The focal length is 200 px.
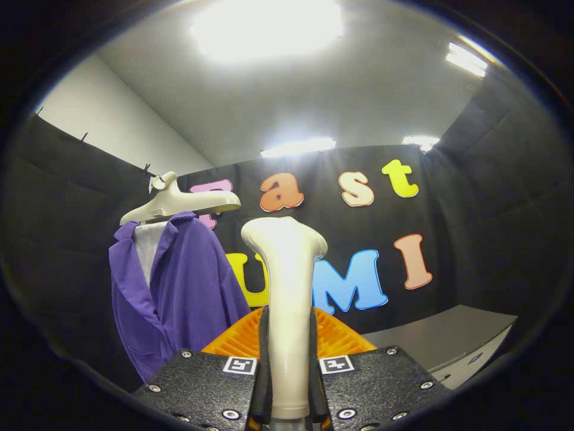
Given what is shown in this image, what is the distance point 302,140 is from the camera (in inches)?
110.86

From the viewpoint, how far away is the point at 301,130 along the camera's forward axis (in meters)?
2.554

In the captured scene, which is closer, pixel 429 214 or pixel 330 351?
pixel 330 351

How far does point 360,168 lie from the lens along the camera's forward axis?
3.345 feet

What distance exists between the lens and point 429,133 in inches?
90.01

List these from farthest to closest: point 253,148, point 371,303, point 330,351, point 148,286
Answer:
point 253,148 → point 371,303 → point 148,286 → point 330,351

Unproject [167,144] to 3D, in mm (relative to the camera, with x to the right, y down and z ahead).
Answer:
(-1461, -1016, 1942)

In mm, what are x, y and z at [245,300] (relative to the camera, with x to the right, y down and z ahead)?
(-83, 193, 348)

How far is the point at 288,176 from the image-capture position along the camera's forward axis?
1072mm

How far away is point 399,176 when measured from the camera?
95.3 cm

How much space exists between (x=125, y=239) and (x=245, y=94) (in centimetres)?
214.9

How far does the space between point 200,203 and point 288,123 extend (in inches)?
95.47

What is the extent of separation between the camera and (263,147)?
2944mm

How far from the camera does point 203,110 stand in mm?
1894

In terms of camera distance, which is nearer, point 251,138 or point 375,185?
point 375,185

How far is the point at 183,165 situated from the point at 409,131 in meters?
3.376

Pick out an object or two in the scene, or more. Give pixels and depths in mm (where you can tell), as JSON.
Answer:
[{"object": "hanger", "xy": [173, 204]}, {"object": "pale steamer", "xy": [287, 287]}, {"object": "purple shirt", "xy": [180, 300], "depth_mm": 284}, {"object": "grey worktop", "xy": [455, 335]}]

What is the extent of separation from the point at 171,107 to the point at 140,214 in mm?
2178
